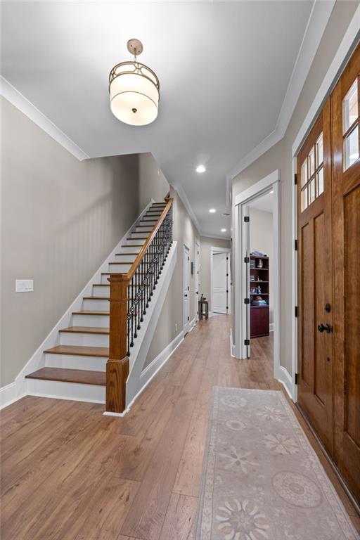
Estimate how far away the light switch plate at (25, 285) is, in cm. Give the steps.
Edges: (15, 286), (33, 286)
Physical span ≈ 18.6 cm
Span in the image = 33 - 15 = 18 px
Focal length ≈ 260 px
Depth = focal length * physical span / span in the image = 260 * 18.6 / 18 = 268.7 cm
